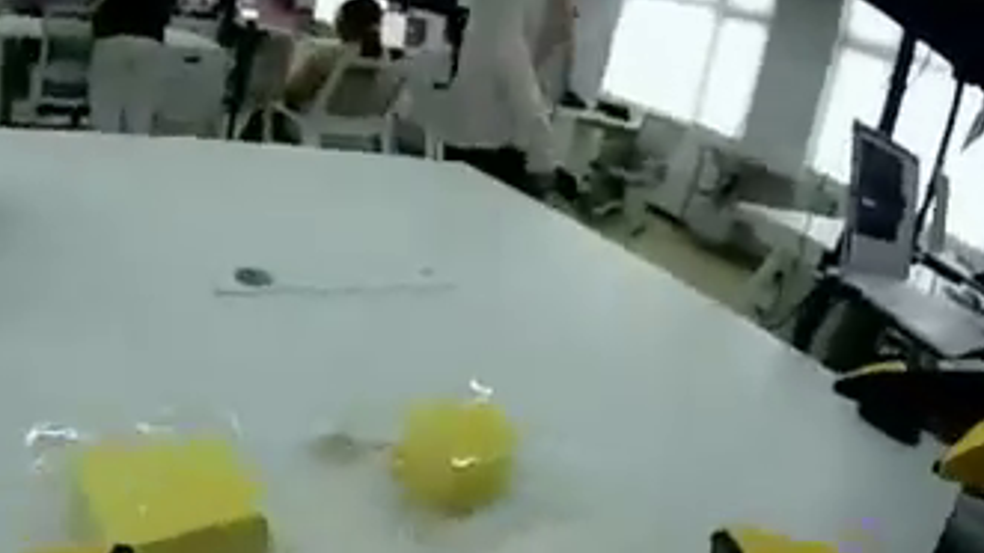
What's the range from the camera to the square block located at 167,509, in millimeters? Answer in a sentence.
The square block located at 167,509 is at a depth of 260 mm.
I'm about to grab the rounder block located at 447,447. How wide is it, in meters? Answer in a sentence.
The rounder block located at 447,447 measures 0.077 m across.
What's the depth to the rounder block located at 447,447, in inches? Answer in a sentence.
The range from the camera to the rounder block located at 447,447 is 14.7 in.
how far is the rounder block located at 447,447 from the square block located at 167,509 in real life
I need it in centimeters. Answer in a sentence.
In the real scene, the square block located at 167,509 and the rounder block located at 447,447 are separated by 17.6 cm, point to point.
